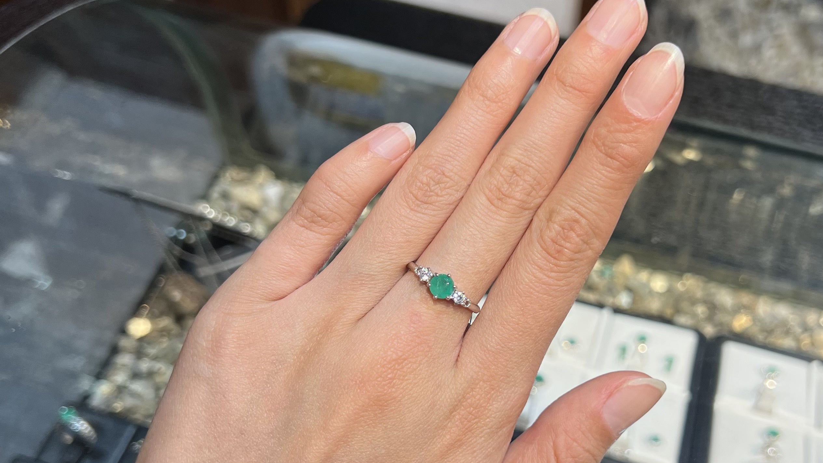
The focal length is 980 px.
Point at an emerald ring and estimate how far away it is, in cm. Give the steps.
Position in the image: (442, 287)
Edge pixels: (407, 263), (478, 311)
Size in the image = √((478 − 407)² + (311 − 263)²) = 86 px
Actual size ≈ 1.8 cm
Depth = focal length × actual size ÷ size in the image = 980 × 1.8 ÷ 86 = 20.5 cm
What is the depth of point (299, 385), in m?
0.205
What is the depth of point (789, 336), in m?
0.277
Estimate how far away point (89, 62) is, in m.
0.281
